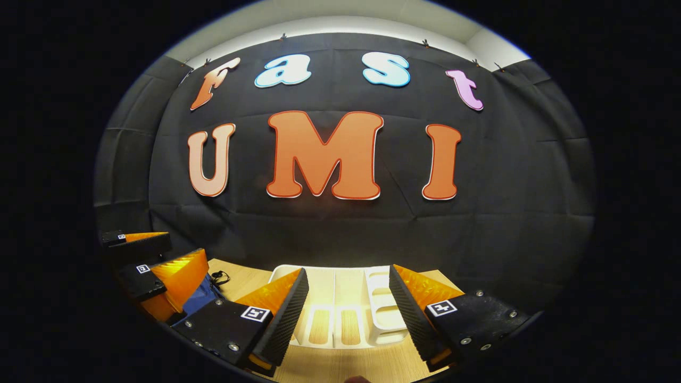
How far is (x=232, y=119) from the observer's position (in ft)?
1.535

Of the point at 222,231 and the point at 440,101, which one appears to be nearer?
the point at 440,101

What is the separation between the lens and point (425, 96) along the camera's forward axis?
46.0 centimetres

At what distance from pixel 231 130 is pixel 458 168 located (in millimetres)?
827

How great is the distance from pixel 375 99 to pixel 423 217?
0.475 metres

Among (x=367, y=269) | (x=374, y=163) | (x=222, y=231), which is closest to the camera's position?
(x=367, y=269)

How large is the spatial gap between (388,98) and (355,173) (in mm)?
315

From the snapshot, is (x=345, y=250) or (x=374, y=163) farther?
(x=345, y=250)

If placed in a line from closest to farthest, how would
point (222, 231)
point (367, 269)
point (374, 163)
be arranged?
1. point (367, 269)
2. point (374, 163)
3. point (222, 231)

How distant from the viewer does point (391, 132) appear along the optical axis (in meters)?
0.475

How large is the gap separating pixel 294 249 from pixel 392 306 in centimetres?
40.8

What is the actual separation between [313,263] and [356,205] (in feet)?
1.016

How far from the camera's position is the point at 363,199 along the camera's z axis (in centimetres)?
51.4

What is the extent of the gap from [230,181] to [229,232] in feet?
0.802

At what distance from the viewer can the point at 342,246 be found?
565mm

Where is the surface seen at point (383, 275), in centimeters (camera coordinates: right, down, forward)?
(11.2, 23.8, 39.7)

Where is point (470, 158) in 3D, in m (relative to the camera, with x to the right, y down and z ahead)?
(0.488, -0.162, 0.495)

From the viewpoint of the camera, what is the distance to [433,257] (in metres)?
0.584

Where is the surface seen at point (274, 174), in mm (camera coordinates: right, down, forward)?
(-205, -74, 493)

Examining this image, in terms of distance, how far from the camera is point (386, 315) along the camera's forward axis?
269 mm

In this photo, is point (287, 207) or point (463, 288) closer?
point (287, 207)

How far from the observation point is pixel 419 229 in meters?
0.548

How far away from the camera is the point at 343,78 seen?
1.492ft
